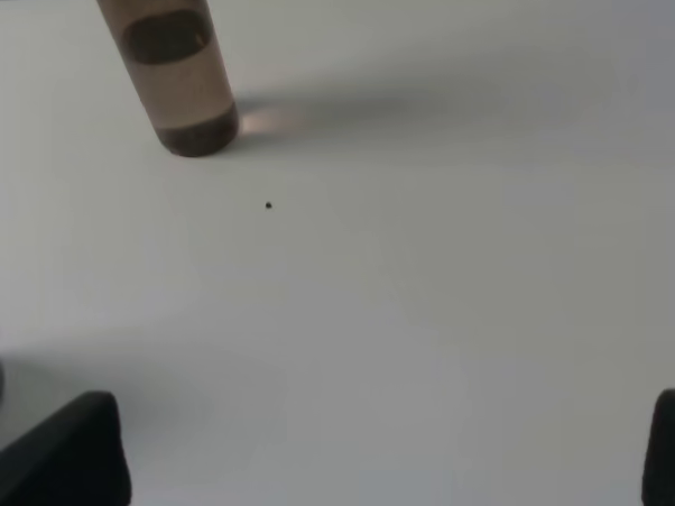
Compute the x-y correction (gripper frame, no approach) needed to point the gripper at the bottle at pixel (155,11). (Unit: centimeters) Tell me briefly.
About 11.6 centimeters left and 3.9 centimeters up.
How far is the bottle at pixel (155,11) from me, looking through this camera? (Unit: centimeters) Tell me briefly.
About 41.5 centimeters from the camera.
